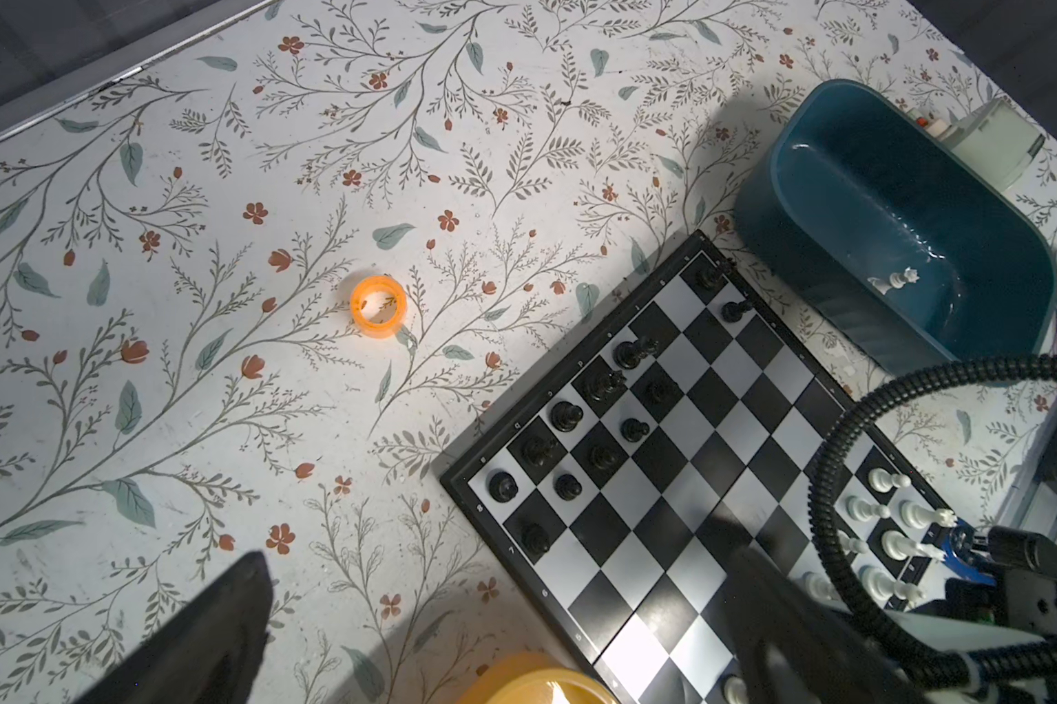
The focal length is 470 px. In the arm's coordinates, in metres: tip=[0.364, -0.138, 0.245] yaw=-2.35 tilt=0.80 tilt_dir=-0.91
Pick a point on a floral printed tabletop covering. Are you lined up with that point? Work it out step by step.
Floral printed tabletop covering: at (118, 402)
Going straight down, the gripper lands at: (448, 510)
Gap right in the picture ≈ -0.211 m
Gap up in the picture ≈ 0.064 m
Picture right, in the arm's axes = (cos(yaw), sin(yaw)) = (cos(-2.35), sin(-2.35)) = (-0.703, -0.711)
Picture up, in the arm's axes = (-sin(yaw), cos(yaw)) = (0.711, -0.703)
Move = gap right * picture right + gap up * picture up = -0.211 * (-0.703, -0.711) + 0.064 * (0.711, -0.703) = (0.194, 0.105) m
Goal = tip + move = (0.364, -0.138) + (0.194, 0.105) = (0.558, -0.033) m
Distance to move = sqrt(0.194^2 + 0.105^2) = 0.221 m
Lined up (within 0.02 m)? 0.221 >= 0.02, so no
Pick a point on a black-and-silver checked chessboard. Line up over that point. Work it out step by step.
Black-and-silver checked chessboard: at (701, 491)
Going straight down, the gripper lands at: (448, 510)
Gap right in the picture ≈ 0.177 m
Gap up in the picture ≈ 0.009 m
Picture right, in the arm's axes = (cos(yaw), sin(yaw)) = (cos(-2.35), sin(-2.35)) = (-0.703, -0.711)
Picture up, in the arm's axes = (-sin(yaw), cos(yaw)) = (0.711, -0.703)
Move = gap right * picture right + gap up * picture up = 0.177 * (-0.703, -0.711) + 0.009 * (0.711, -0.703) = (-0.118, -0.132) m
Goal = tip + move = (0.364, -0.138) + (-0.118, -0.132) = (0.246, -0.270) m
Distance to move = sqrt((-0.118)^2 + (-0.132)^2) = 0.177 m
Lined up to begin with (within 0.02 m)? 0.177 >= 0.02, so no
